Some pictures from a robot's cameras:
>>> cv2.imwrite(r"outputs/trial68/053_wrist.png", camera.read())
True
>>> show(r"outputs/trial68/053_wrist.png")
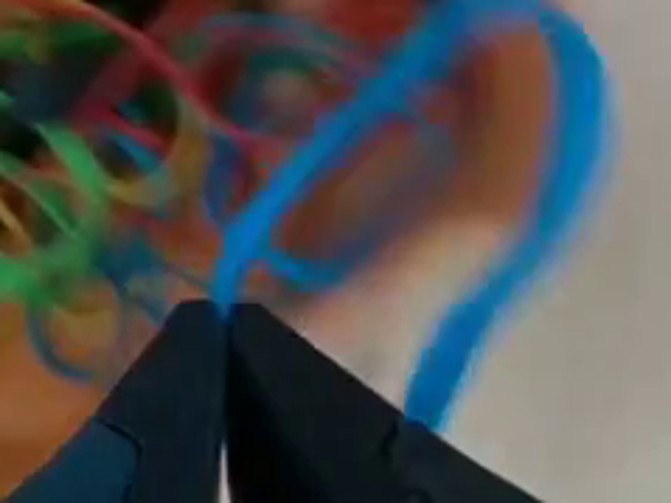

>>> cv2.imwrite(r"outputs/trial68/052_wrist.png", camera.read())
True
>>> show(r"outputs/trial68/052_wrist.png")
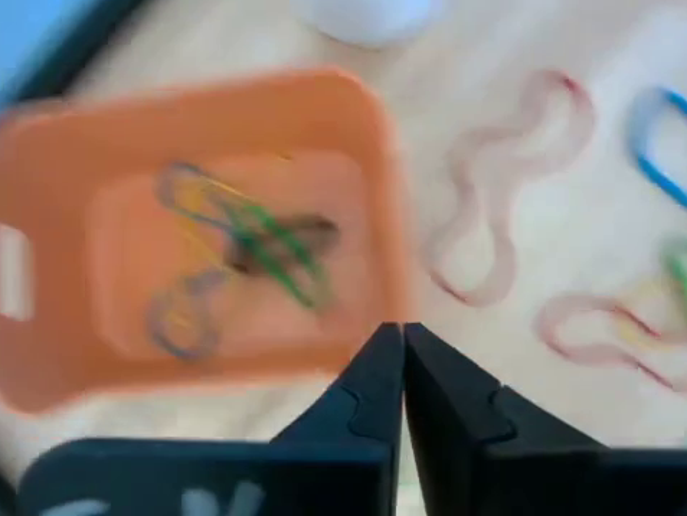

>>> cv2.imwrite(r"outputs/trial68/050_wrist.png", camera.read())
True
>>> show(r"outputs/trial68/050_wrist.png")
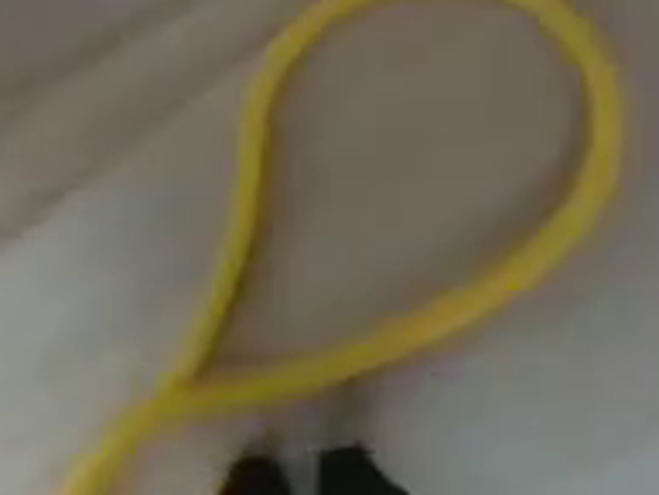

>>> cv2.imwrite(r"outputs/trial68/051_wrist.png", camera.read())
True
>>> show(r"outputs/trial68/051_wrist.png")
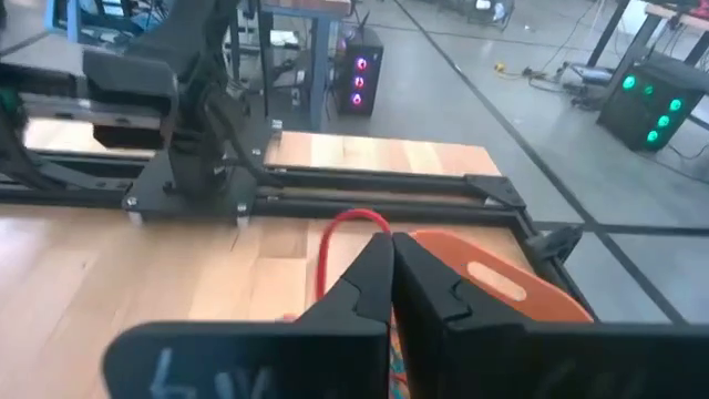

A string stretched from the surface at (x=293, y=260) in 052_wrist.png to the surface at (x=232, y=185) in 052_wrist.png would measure 5.9 cm.
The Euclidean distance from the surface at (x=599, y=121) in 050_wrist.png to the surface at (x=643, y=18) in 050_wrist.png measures 0.8 cm.
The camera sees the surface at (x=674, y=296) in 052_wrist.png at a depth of 25.6 cm.
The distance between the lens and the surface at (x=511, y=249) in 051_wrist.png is 40.0 cm.
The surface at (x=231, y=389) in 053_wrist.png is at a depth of 8.2 cm.
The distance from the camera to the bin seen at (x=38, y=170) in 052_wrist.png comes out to 24.7 cm.
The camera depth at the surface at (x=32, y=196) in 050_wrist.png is 9.0 cm.
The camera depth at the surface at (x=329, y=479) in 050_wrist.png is 9.8 cm.
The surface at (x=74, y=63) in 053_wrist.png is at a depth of 21.3 cm.
